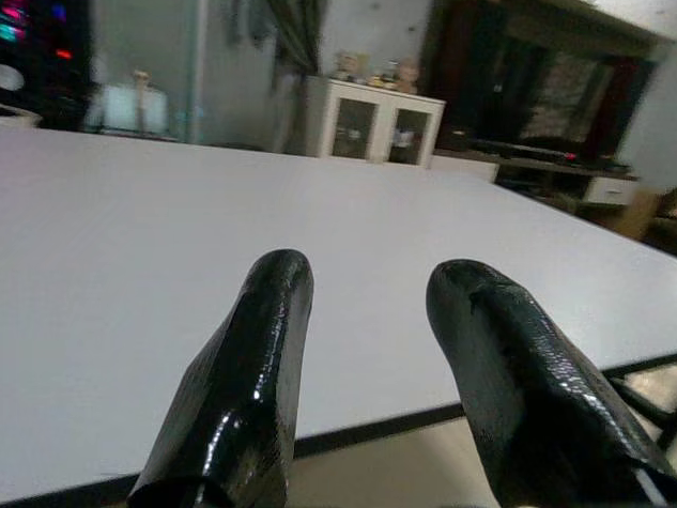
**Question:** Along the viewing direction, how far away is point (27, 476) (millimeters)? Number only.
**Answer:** 156

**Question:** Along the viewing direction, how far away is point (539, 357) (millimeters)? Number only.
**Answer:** 63

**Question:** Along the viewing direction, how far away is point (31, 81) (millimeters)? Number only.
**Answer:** 937

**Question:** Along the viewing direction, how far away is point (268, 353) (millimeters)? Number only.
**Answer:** 64

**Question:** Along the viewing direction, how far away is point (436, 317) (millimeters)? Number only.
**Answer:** 99

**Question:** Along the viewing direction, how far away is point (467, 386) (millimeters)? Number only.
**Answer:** 81

